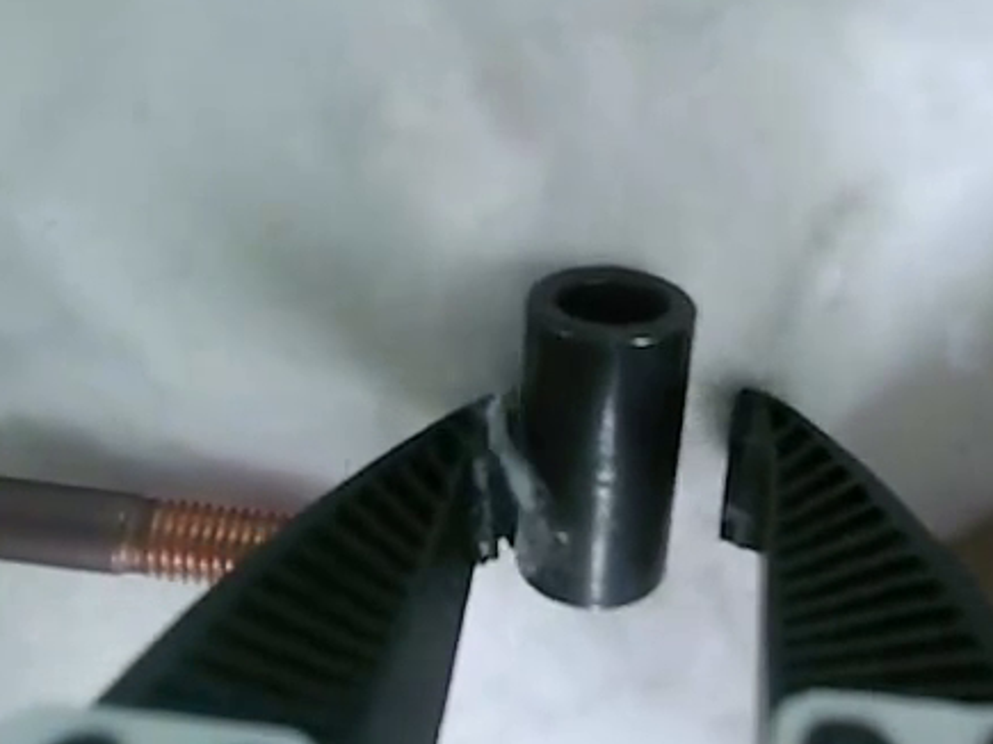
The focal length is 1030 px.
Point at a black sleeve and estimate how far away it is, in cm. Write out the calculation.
Location: (608, 393)
Edge pixels: (567, 603), (610, 266)
Apparent size = √((610 - 567)² + (603 - 266)²) = 340 px
Real size ≈ 4.4 cm
Distance from the camera = focal length · real size / apparent size = 1030 · 4.4 / 340 = 13.3 cm
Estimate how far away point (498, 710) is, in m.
0.17
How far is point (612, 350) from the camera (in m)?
0.12
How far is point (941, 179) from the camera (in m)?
0.14
